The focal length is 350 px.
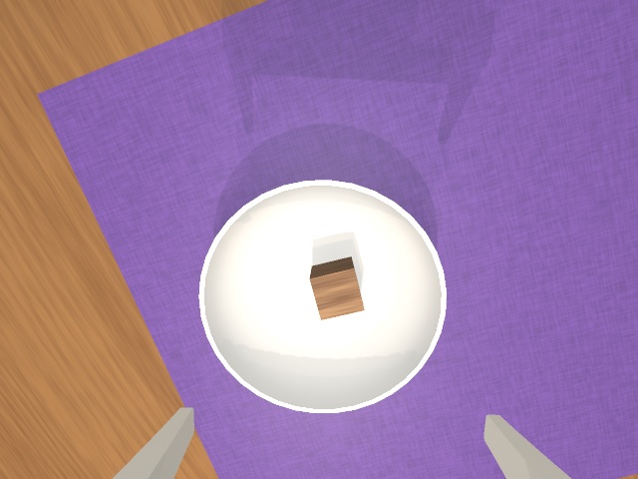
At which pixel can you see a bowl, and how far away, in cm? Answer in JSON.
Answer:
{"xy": [280, 305], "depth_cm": 26.0}

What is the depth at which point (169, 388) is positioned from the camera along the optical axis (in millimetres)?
283

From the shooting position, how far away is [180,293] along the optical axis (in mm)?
265

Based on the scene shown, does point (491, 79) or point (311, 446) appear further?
point (311, 446)

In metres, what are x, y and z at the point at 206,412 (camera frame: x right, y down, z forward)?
(-0.091, 0.140, 0.286)

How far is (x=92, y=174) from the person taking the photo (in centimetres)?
24.9

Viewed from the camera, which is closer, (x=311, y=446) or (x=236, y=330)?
(x=236, y=330)

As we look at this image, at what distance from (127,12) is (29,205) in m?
0.150

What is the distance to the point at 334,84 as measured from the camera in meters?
0.232

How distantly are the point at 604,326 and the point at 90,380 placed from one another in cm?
39.7

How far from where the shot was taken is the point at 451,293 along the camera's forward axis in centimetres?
25.9

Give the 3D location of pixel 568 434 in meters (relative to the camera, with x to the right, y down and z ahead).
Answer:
(0.198, 0.154, 0.280)

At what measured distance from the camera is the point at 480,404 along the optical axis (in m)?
0.277

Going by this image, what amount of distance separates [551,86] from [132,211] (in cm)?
29.5

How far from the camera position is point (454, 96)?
23.1cm

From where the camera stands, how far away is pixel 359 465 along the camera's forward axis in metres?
0.292

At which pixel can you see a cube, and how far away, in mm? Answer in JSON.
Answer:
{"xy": [336, 288], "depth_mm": 226}

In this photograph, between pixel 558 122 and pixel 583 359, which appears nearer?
pixel 558 122

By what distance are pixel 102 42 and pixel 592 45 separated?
0.313 meters
